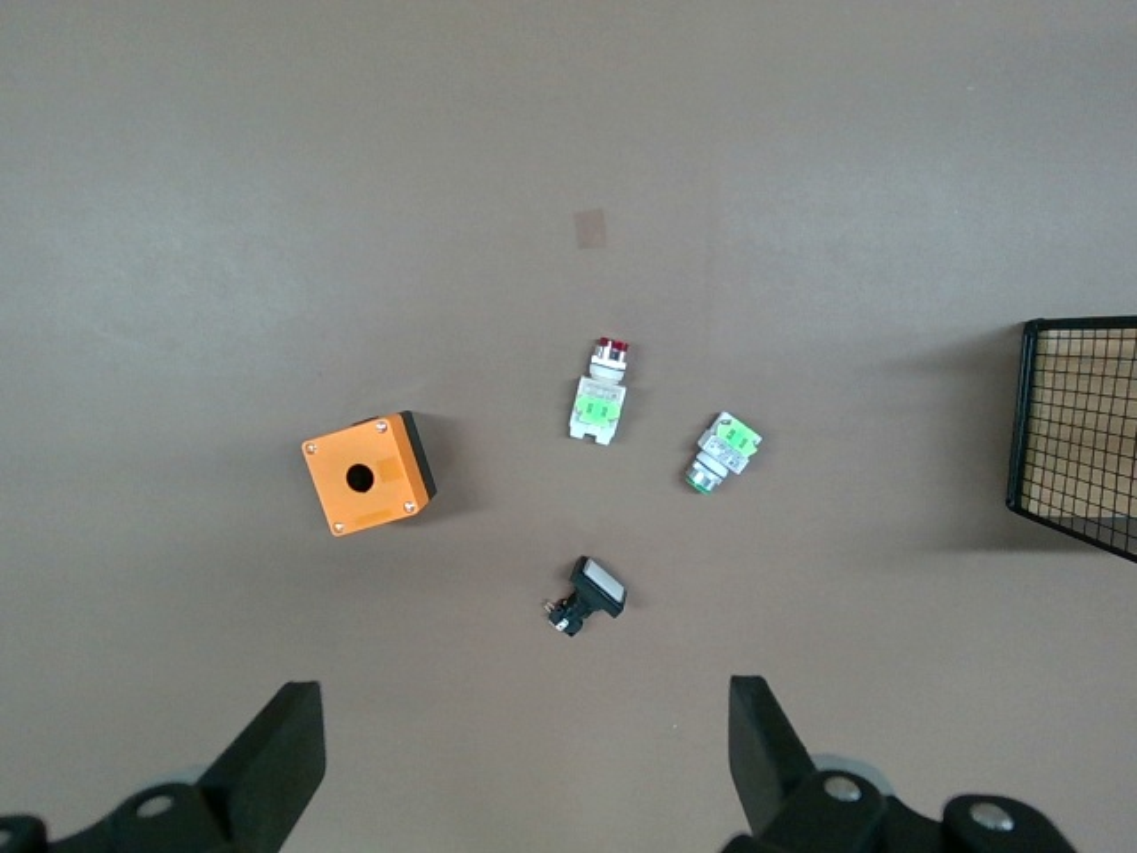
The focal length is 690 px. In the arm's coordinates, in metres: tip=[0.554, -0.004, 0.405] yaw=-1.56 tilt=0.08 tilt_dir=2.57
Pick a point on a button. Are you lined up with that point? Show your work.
Button: pixel (599, 393)
Spot straight below the gripper: (582, 437)
Offset right in the image ≈ 0.014 m
Offset up in the image ≈ 0.036 m
Image right, in the arm's axes = (cos(yaw), sin(yaw)) = (cos(-1.56), sin(-1.56)) = (0.011, -1.000)
Image up, in the arm's axes = (-sin(yaw), cos(yaw)) = (1.000, 0.011)
Move = offset right × image right + offset up × image up = 0.014 × (0.011, -1.000) + 0.036 × (1.000, 0.011) = (0.036, -0.014) m
Goal = tip + move = (0.554, -0.004) + (0.036, -0.014) = (0.590, -0.018) m
Distance to move = √(0.036² + (-0.014)²) = 0.039 m
Lined up (within 0.02 m)? 0.039 ≥ 0.02, so no
